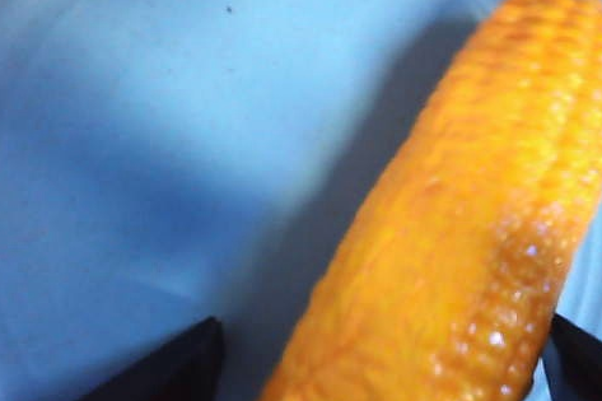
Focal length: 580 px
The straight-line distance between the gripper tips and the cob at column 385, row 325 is 2 cm.
